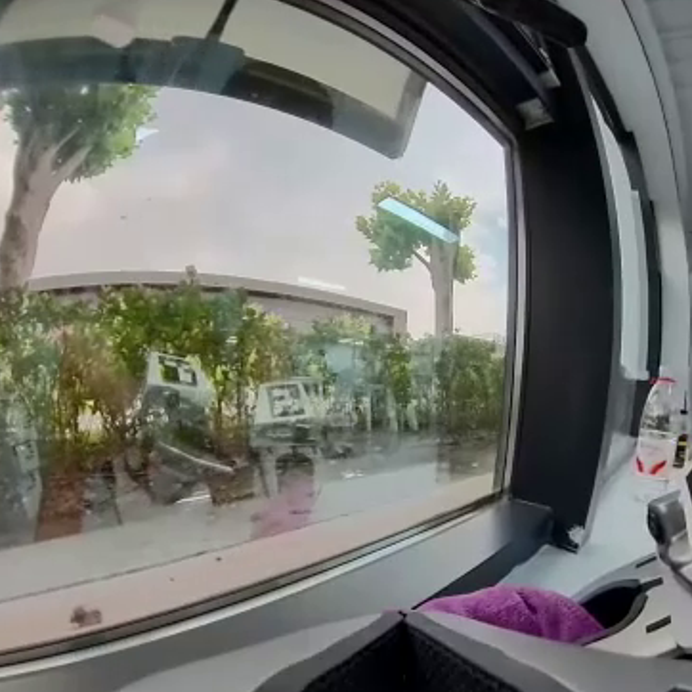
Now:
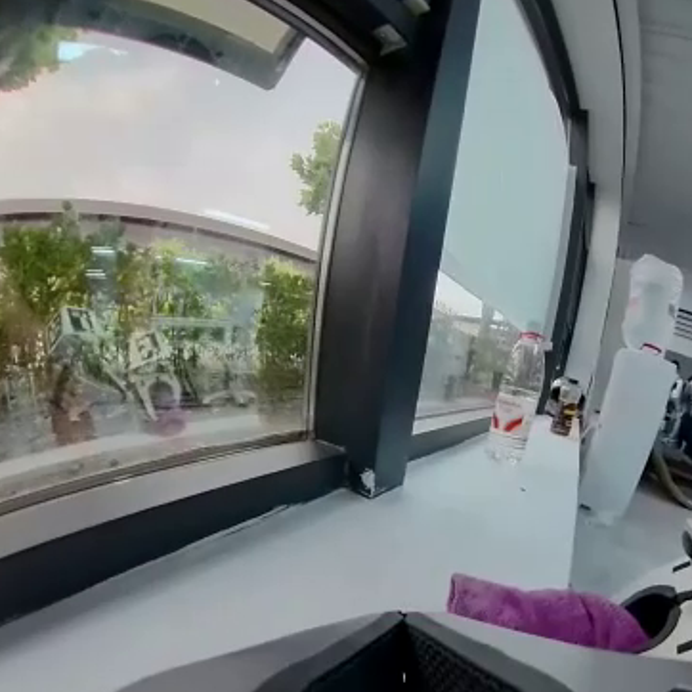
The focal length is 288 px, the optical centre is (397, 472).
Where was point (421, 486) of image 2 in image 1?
[602, 535]
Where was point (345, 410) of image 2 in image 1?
[549, 470]
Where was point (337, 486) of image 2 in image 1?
[541, 544]
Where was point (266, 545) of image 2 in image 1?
hidden
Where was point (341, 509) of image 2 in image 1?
[551, 566]
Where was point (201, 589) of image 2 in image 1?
hidden
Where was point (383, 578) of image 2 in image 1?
hidden
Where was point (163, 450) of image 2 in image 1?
[403, 517]
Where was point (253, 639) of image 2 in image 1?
out of view
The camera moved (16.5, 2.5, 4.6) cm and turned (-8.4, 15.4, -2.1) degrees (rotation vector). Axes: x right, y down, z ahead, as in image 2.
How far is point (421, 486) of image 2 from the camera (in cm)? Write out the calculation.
In image 1: (602, 535)
Lens distortion: too large to triangulate
Estimated depth: about 42.5 cm
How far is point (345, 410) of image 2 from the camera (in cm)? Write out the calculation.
In image 1: (549, 470)
Lens distortion: too large to triangulate
Estimated depth: about 34.7 cm
